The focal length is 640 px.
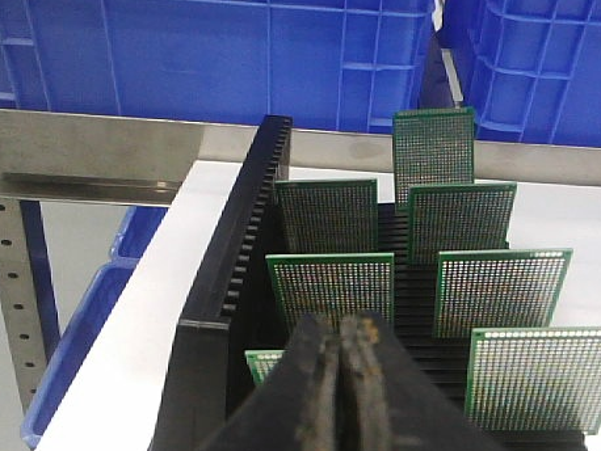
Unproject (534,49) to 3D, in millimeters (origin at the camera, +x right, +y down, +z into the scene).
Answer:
(202, -152, 544)

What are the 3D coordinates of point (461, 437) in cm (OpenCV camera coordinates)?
(1.9, 2.5, 7.7)

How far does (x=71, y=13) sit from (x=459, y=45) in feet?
1.31

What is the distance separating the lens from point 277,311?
1.187 feet

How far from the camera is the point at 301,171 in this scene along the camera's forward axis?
61.0 cm

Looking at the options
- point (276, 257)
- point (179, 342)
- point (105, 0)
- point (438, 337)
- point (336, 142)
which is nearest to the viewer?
point (179, 342)

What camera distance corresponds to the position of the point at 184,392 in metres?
0.26

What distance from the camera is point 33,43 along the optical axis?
57.5 cm

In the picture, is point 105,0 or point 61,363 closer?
point 105,0

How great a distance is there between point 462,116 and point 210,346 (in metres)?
0.29

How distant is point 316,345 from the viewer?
10.8 centimetres

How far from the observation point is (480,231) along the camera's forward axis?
387mm

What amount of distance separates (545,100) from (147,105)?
0.37m

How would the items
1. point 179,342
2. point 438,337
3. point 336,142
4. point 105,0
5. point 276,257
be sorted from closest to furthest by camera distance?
point 179,342 < point 276,257 < point 438,337 < point 105,0 < point 336,142

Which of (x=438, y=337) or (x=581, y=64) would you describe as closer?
(x=438, y=337)

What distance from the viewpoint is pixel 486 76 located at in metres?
0.58

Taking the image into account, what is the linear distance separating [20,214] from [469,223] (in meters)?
0.63

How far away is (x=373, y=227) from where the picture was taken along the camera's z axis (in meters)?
0.41

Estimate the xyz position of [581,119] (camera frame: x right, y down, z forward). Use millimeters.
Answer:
(261, -98, 584)

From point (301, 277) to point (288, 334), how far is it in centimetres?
5.4

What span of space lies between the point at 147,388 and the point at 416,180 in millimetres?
241

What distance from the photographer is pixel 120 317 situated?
407 mm

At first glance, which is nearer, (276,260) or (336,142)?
(276,260)
